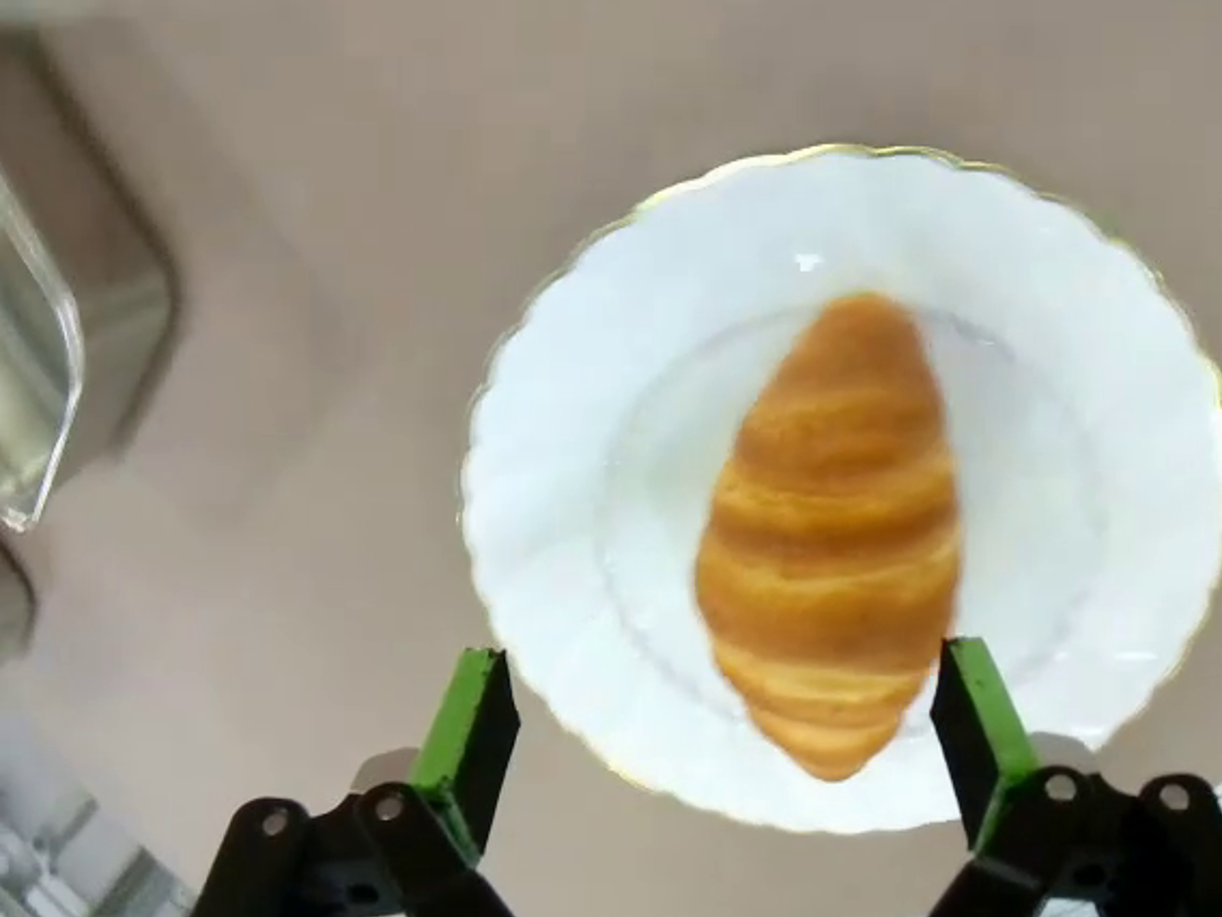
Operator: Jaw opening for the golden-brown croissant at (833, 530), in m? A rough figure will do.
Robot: Around 0.06 m
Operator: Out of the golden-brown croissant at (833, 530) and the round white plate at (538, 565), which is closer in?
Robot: The golden-brown croissant
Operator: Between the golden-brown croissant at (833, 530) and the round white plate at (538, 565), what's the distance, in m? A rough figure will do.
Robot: Around 0.10 m
